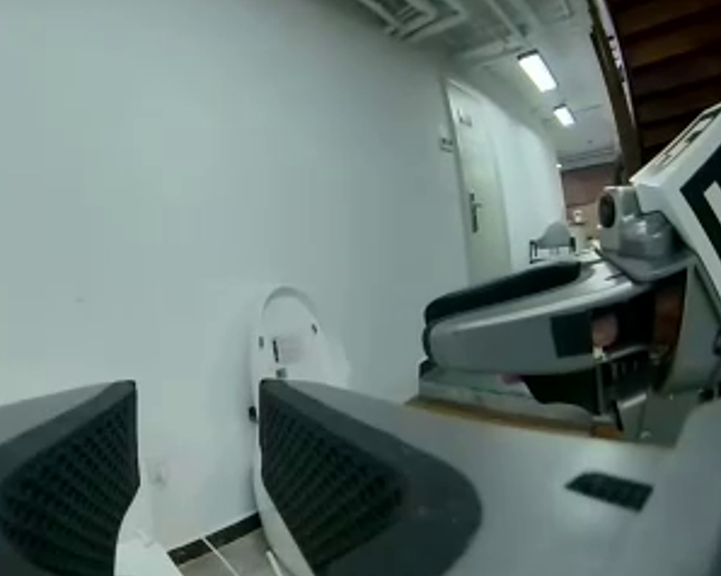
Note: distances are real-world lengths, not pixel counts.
The straight-line distance between the spot at pixel (x=73, y=54) and the spot at pixel (x=494, y=393) is 97.5 in.
From the viewpoint of this photo, the spot at pixel (x=27, y=272) is 27.9 in away.
The Euclidean distance from the spot at pixel (x=318, y=306) to the spot at pixel (x=395, y=434) measures 56.3 in.
The spot at pixel (x=73, y=54) has a depth from the camera of 28.5 in.
Measured from the camera, the spot at pixel (x=494, y=393) is 84.5 in away.
As far as I can tell, the spot at pixel (x=395, y=434) is 3.5 in from the camera.
The spot at pixel (x=477, y=277) has a depth from the camera of 122.5 in.
When the spot at pixel (x=318, y=306) and the spot at pixel (x=318, y=417) are compared by camera distance, the farther is the spot at pixel (x=318, y=306).
